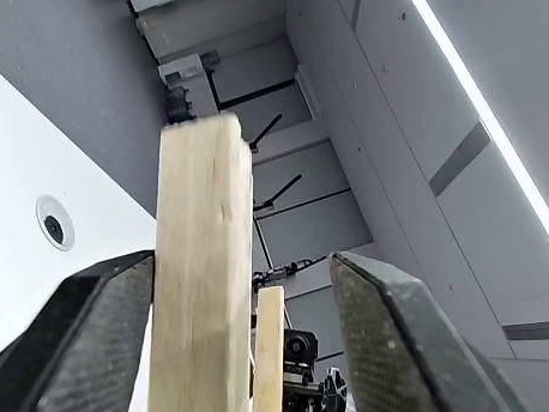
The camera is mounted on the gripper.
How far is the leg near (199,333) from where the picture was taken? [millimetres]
87 mm
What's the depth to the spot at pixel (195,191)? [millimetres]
98 mm
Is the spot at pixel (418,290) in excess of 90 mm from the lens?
no
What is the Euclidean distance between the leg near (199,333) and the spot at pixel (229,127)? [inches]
2.2 in
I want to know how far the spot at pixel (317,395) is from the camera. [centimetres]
29.5 cm
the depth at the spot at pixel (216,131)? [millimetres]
104 mm
